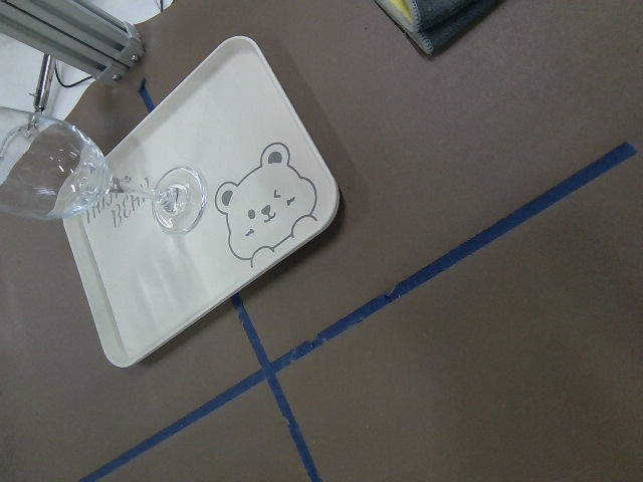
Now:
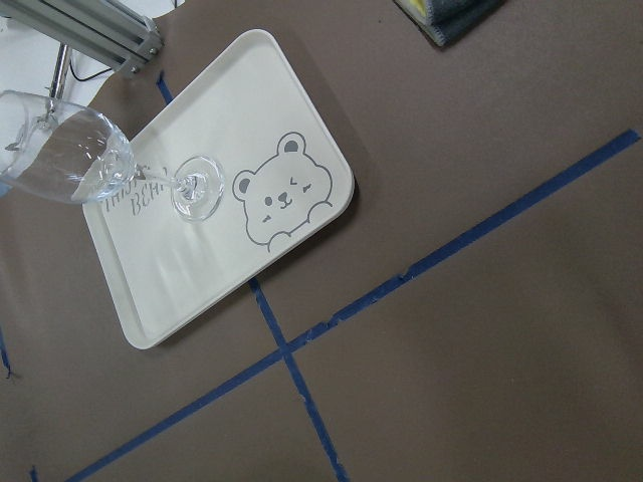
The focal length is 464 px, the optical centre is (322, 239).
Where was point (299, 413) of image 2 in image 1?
[283, 436]
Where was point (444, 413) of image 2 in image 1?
[433, 439]
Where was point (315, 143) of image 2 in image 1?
[300, 154]
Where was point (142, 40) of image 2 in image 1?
[123, 47]
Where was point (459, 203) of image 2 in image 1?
[448, 218]
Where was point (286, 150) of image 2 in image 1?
[270, 161]
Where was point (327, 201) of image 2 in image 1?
[311, 215]
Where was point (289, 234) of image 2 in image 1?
[273, 249]
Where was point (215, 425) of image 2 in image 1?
[196, 447]
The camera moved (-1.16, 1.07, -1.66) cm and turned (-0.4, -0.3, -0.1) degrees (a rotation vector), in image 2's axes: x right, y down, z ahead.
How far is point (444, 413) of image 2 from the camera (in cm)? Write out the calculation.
Match in image 1: (433, 439)
Lens distortion: small
With the camera's turn undone = (433, 439) rotated by (0.4, 0.3, 0.1) degrees = (435, 436)
Parallax in y = 436 − 413 = 23 px
Pixels from centre = 436 − 239 = 197 px
Depth = (focal length × move down − pixels from centre × move ahead) / parallax = (464 × 1.07 − 197 × (-1.66)) / 23 = (496.48 − (-327.02)) / 23 = 823.5 / 23 = 35.8 cm
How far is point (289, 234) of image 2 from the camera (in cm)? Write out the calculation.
Match in image 1: (273, 249)
Lens distortion: small
With the camera's turn undone = (273, 249) rotated by (0.4, 0.3, 0.1) degrees = (275, 246)
Parallax in x = 275 − 289 = -14 px
Pixels from centre = 275 − 322 = -47 px
Depth = (focal length × move right − pixels from centre × move ahead) / parallax = (464 × (-1.16) − (-47) × (-1.66)) / (-14) = (-538.24 − 78.02) / (-14) = -616.26 / (-14) = 44.0 cm
